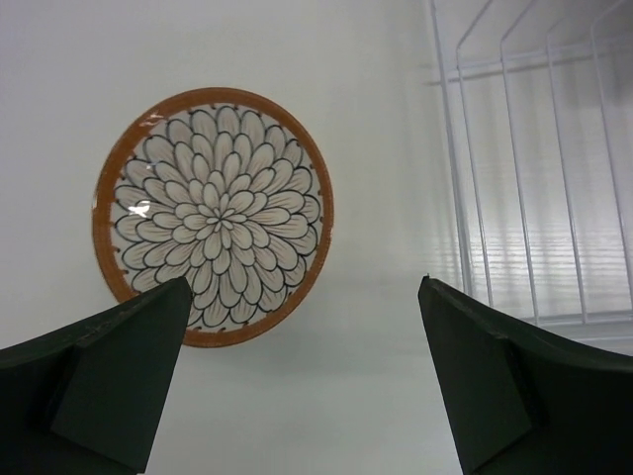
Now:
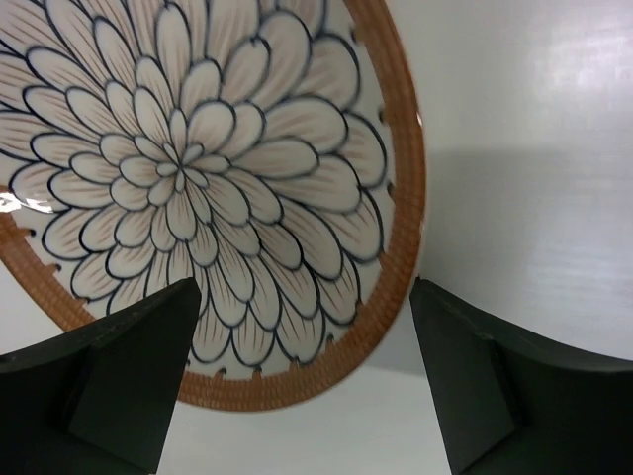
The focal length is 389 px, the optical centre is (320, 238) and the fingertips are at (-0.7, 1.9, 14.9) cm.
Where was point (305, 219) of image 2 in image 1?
[280, 244]
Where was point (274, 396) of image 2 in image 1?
[257, 330]
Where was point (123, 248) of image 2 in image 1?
[168, 266]
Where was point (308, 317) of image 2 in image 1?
[277, 291]
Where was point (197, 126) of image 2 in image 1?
[234, 200]
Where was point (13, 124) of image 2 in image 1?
[131, 192]
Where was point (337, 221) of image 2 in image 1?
[296, 242]
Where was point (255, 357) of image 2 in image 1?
[244, 318]
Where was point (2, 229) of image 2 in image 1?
[104, 245]
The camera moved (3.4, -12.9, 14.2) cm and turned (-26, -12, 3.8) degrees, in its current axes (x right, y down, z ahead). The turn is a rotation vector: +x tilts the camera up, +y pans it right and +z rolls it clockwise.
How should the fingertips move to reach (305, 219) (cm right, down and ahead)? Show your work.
In image 1: (280, 244)
Lens distortion: small
Corrected for the turn = (280, 244) rotated by (26, 12, -3.8) degrees = (357, 55)
Disparity in y = 55 − 219 = -164 px
Pixels from centre = 55 − 238 = -183 px
Depth = (focal length × move down − pixels from centre × move ahead) / disparity = (389 × (-12.9) − (-183) × 14.2) / (-164) = (-5018.1 − (-2598.6)) / (-164) = -2419.5 / (-164) = 14.8 cm
Right of the camera = (x − centre x) × depth / focal length = (305 − 320) × 14.8 / 389 = -0.6 cm
Down from the camera = (y − centre y) × depth / focal length = (219 − 238) × 14.8 / 389 = -0.7 cm
From the fingertips = (right, down, depth) − fingertips = (-0.6, -0.7, 14.8) − (-0.7, 1.9, 14.9) = (0.1, -2.6, -0.1) cm
Is that point where the fingertips would close? no
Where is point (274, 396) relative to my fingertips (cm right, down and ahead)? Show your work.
In image 1: (257, 330)
Lens distortion: small
Corrected for the turn = (257, 330) rotated by (26, 12, -3.8) degrees = (341, 151)
Disparity in y = 151 − 396 = -245 px
Pixels from centre = 151 − 238 = -87 px
Depth = (focal length × move down − pixels from centre × move ahead) / disparity = (389 × (-12.9) − (-87) × 14.2) / (-245) = (-5018.1 − (-1235.4)) / (-245) = -3782.7 / (-245) = 15.4 cm
Right of the camera = (x − centre x) × depth / focal length = (274 − 320) × 15.4 / 389 = -1.8 cm
Down from the camera = (y − centre y) × depth / focal length = (396 − 238) × 15.4 / 389 = 6.3 cm
From the fingertips = (right, down, depth) − fingertips = (-1.8, 6.3, 15.4) − (-0.7, 1.9, 14.9) = (-1.1, 4.4, 0.5) cm
Is that point where the fingertips would close? no
